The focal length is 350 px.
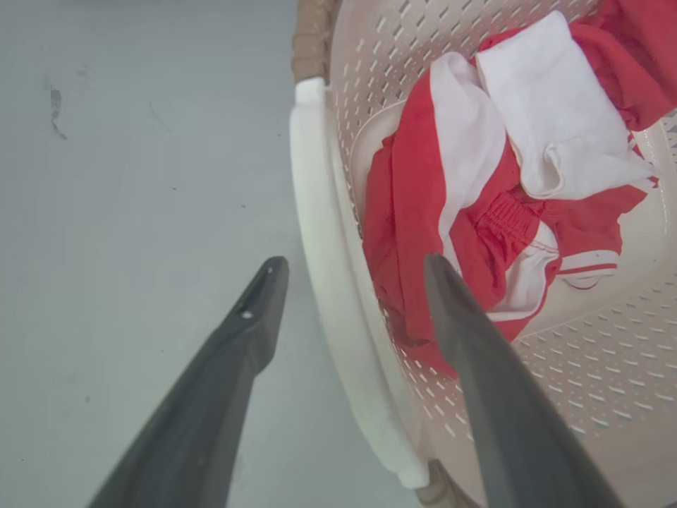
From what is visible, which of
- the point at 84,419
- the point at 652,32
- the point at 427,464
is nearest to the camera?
the point at 427,464

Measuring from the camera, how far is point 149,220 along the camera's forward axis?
0.887ft

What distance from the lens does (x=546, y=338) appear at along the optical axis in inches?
9.84

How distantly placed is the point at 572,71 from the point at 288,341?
25.5 centimetres

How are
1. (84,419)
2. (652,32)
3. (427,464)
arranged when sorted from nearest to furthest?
(427,464) → (652,32) → (84,419)

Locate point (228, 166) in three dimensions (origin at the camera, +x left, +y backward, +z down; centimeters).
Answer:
(8.3, -26.6, -6.6)

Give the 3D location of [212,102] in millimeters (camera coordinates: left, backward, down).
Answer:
(95, -263, -114)

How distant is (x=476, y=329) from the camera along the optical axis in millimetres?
73

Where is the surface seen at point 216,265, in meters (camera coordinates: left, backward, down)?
(0.092, -0.271, 0.009)

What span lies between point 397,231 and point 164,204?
18.1cm

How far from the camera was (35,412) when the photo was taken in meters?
0.257

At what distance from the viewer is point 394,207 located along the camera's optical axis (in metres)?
0.202

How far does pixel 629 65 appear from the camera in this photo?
0.172m

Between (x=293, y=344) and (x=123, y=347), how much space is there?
124mm

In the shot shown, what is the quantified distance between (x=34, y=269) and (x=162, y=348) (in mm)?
117

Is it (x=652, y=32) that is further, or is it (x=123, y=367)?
(x=123, y=367)

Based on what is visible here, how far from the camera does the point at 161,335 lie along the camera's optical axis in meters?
0.267

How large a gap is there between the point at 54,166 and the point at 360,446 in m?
0.320

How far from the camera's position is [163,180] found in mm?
268

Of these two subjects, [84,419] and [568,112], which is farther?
[84,419]

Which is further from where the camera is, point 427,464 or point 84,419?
point 84,419

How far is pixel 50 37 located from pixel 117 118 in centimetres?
8.4

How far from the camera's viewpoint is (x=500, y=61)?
0.180 meters
